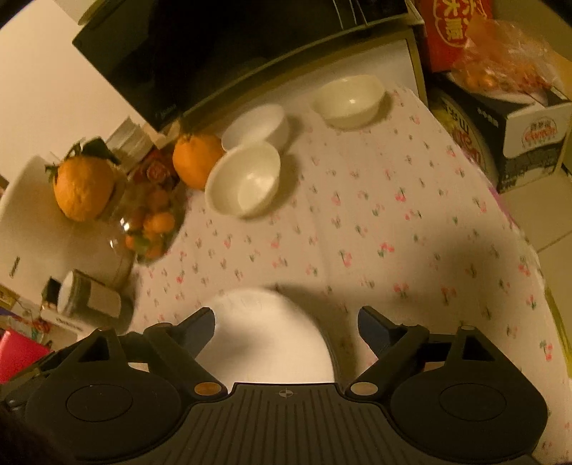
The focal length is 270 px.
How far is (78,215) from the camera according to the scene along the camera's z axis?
28.5 cm

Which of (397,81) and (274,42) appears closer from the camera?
(274,42)

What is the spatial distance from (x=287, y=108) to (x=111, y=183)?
0.312 meters

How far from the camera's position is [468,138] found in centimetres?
49.9

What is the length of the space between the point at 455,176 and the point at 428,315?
15.2 centimetres

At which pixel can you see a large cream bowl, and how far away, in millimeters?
(247, 178), 371 millimeters

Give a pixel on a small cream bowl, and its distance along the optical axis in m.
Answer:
(350, 96), 0.362 m

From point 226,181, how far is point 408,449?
0.370 m

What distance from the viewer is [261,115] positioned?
0.400 m

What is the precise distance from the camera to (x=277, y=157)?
1.021 feet

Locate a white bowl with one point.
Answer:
[257,125]

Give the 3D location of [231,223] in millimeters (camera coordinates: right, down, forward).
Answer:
(-77, -33, 362)

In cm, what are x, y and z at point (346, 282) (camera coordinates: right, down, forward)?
(5.6, 3.3, 24.8)

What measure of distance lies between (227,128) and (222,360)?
382 mm

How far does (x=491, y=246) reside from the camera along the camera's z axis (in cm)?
19.1

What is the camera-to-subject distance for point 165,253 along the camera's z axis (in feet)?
1.302

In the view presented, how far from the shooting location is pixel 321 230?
0.290 metres

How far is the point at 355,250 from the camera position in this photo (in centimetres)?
25.9

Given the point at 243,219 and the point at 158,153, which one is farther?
the point at 158,153

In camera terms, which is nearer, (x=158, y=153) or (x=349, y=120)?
(x=349, y=120)

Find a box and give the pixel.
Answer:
(528, 136)
